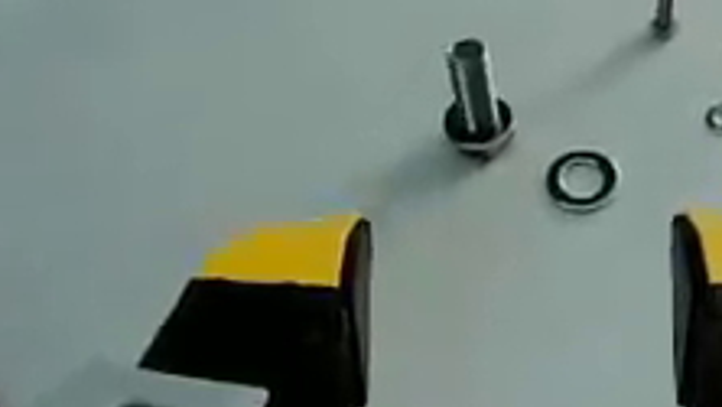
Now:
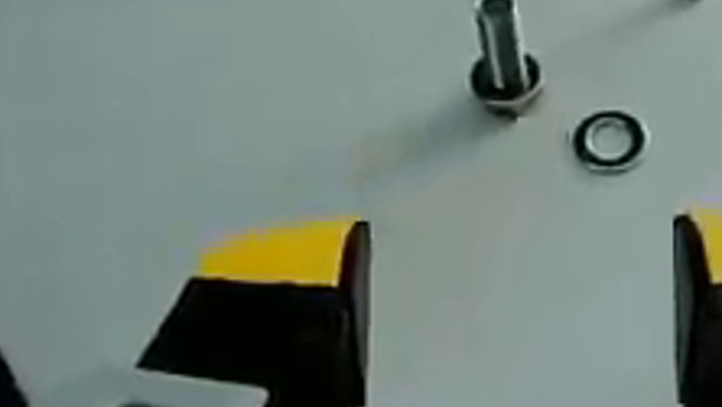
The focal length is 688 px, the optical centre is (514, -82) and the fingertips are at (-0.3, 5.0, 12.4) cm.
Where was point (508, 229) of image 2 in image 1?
[486, 267]
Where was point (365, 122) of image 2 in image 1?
[345, 165]
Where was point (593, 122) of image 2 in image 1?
[565, 161]
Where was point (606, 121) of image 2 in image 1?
[578, 160]
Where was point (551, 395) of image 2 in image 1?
out of view
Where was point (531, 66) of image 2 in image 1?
[503, 110]
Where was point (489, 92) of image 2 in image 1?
[462, 136]
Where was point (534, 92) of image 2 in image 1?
[507, 135]
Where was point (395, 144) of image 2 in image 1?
[374, 187]
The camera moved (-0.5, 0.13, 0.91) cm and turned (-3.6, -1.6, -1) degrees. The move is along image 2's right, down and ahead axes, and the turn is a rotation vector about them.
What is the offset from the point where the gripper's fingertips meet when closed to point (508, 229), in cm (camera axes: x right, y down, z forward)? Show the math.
Same point in image 1: (486, 267)
Lens distortion: too large to triangulate
Depth ≈ 29.2 cm
Right of the camera ≈ -0.2 cm
Down from the camera ≈ 14.2 cm
Offset = (right, down, depth) - fingertips = (-0.2, 14.2, 29.2) - (-0.3, 5.0, 12.4) = (0.1, 9.2, 16.8) cm
Between the fingers? no
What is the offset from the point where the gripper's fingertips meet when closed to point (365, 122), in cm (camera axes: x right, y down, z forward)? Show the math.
Same point in image 1: (345, 165)
Lens distortion: too large to triangulate
Depth ≈ 34.6 cm
Right of the camera ≈ -7.8 cm
Down from the camera ≈ 10.7 cm
Offset = (right, down, depth) - fingertips = (-7.8, 10.7, 34.6) - (-0.3, 5.0, 12.4) = (-7.5, 5.7, 22.2) cm
Between the fingers? no
